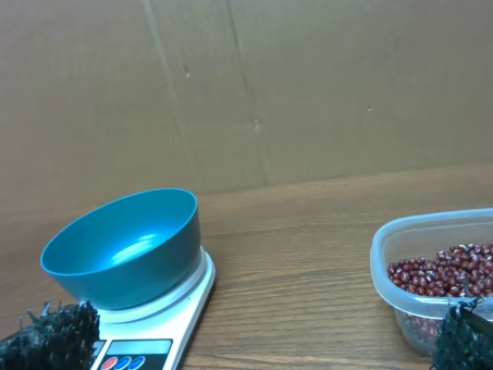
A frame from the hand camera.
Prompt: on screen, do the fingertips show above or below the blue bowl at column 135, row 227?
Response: In the photo, the fingertips are below the blue bowl at column 135, row 227.

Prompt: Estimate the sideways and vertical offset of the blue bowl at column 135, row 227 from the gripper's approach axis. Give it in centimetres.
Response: Move the gripper 17.7 centimetres left and 15.7 centimetres down.

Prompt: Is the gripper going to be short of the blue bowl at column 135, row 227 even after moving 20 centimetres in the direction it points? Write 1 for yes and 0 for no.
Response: 1

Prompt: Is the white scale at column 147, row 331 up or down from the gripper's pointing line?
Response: The gripper should go down.

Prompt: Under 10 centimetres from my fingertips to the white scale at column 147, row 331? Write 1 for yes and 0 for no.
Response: 0

